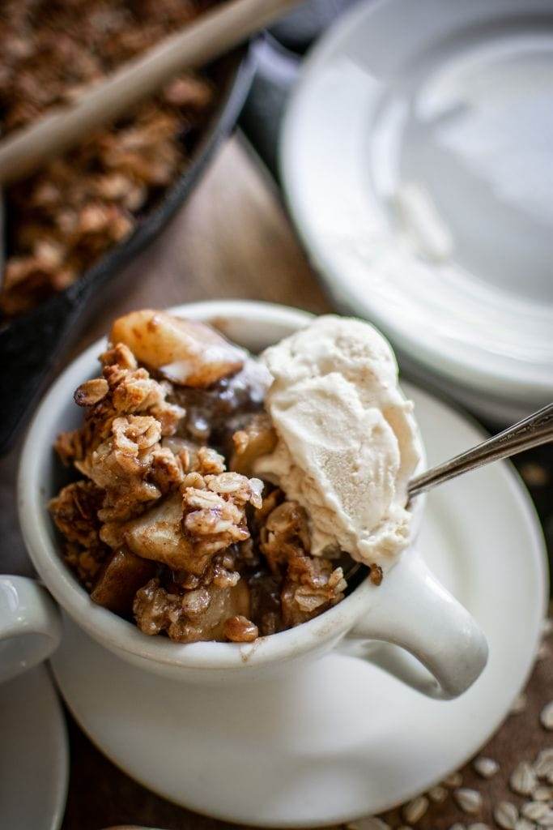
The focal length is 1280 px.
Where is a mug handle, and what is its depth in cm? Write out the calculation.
Pixel: (423, 631)
Edge pixels: (385, 577), (465, 690)
Size in the image = √((465 - 385)² + (690 - 577)²) = 138 px
Actual size ≈ 3.2 cm
Depth = focal length × actual size / size in the image = 1280 × 3.2 / 138 = 29.7 cm
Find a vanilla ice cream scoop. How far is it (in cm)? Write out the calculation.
Pixel: (342, 438)
Edge pixels: (317, 318), (367, 562)
Size in the image = √((367 - 317)² + (562 - 318)²) = 249 px
Actual size ≈ 5.8 cm
Depth = focal length × actual size / size in the image = 1280 × 5.8 / 249 = 29.8 cm
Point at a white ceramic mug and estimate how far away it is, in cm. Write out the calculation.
Pixel: (227, 662)
Edge pixels: (25, 443), (470, 686)
Size in the image = √((470 - 25)² + (686 - 443)²) = 507 px
Actual size ≈ 11.7 cm
Depth = focal length × actual size / size in the image = 1280 × 11.7 / 507 = 29.5 cm
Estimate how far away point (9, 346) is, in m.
0.353
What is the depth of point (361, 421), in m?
0.299
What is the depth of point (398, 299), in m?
0.405
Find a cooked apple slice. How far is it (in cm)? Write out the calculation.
Pixel: (177, 347)
Edge pixels: (112, 325), (239, 369)
Size in the image = √((239 - 112)² + (369 - 325)²) = 134 px
Actual size ≈ 3.2 cm
Depth = focal length × actual size / size in the image = 1280 × 3.2 / 134 = 30.6 cm
